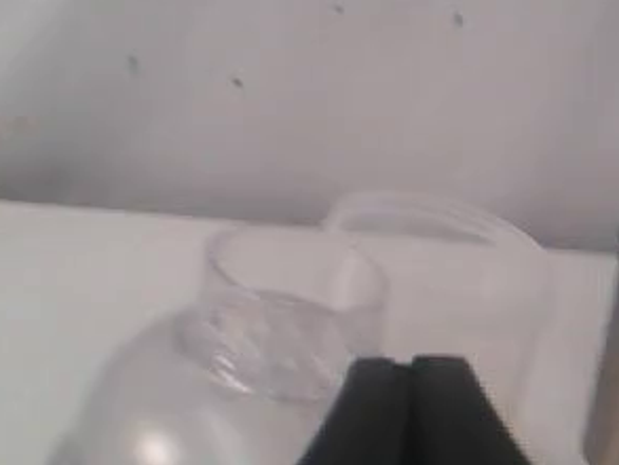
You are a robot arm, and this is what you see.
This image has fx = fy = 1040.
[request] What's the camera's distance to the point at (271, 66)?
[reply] 27.5 inches.
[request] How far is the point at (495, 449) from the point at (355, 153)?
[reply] 25.9 inches.
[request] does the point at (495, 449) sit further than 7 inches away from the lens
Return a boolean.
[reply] False
